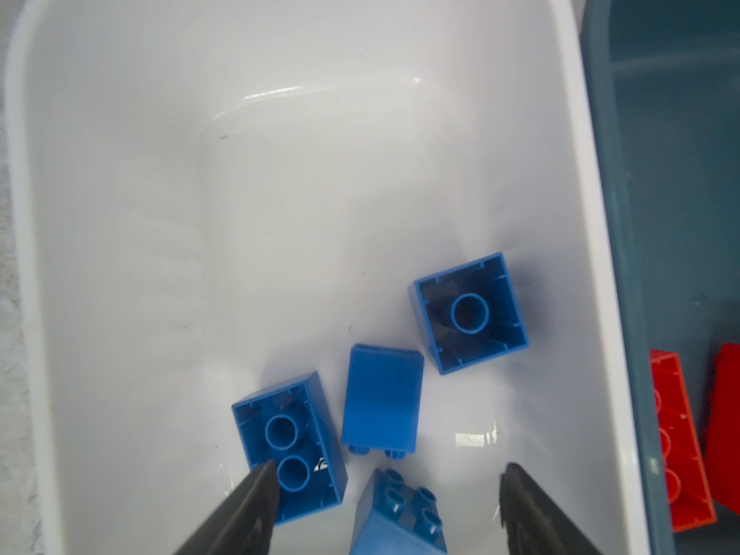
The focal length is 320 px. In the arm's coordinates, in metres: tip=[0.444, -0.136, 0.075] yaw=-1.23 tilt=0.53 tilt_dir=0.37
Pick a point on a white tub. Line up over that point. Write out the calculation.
White tub: at (133, 200)
Going straight down, the gripper lands at: (387, 431)
Offset right in the picture ≈ -0.097 m
Offset up in the picture ≈ 0.088 m
Picture right, in the arm's axes = (cos(yaw), sin(yaw)) = (cos(-1.23), sin(-1.23)) = (0.334, -0.942)
Picture up, in the arm's axes = (-sin(yaw), cos(yaw)) = (0.942, 0.334)
Move = offset right × picture right + offset up × picture up = -0.097 × (0.334, -0.942) + 0.088 × (0.942, 0.334) = (0.050, 0.121) m
Target = tip + move = (0.444, -0.136) + (0.050, 0.121) = (0.494, -0.015) m
Length of the move = √(0.050² + 0.121²) = 0.131 m
Already lined up (within 0.02 m)? 0.131 ≥ 0.02, so no
